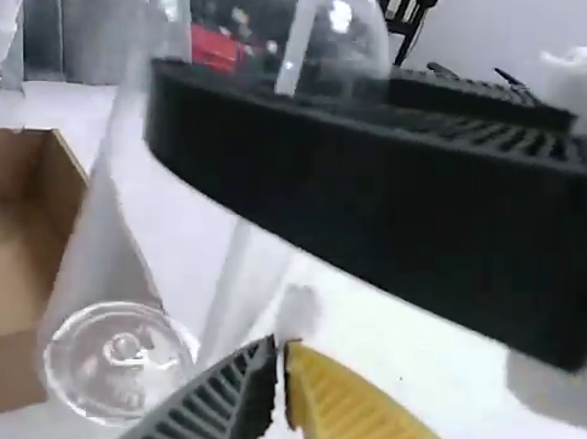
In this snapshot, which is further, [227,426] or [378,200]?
[227,426]

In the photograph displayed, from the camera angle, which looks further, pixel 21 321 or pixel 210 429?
pixel 21 321

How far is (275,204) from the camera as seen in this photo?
0.063 m

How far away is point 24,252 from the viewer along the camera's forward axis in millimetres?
331

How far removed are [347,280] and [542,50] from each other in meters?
1.642

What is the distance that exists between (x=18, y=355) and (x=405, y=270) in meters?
0.212

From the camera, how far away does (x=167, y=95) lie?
68mm

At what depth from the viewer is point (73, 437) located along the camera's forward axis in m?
0.243

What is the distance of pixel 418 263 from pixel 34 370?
0.223 m

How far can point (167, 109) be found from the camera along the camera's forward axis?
0.069 meters

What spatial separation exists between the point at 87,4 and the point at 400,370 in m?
0.387

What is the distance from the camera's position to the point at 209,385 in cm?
10.2

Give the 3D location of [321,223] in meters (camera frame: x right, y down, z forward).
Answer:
(0.003, 0.000, 0.061)

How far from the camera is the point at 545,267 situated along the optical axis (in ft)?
0.170

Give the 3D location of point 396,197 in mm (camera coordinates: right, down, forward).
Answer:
(11, -2, 56)

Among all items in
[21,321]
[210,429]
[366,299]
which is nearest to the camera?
[210,429]

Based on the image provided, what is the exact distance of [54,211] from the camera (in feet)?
1.120

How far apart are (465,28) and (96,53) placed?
1685mm

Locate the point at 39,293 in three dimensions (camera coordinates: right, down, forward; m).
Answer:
(-0.140, 0.041, 0.309)

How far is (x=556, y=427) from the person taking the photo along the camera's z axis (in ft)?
1.064

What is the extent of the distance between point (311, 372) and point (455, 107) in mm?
60

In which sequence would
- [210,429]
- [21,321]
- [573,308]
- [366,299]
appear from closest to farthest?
1. [573,308]
2. [210,429]
3. [21,321]
4. [366,299]

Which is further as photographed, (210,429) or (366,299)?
(366,299)
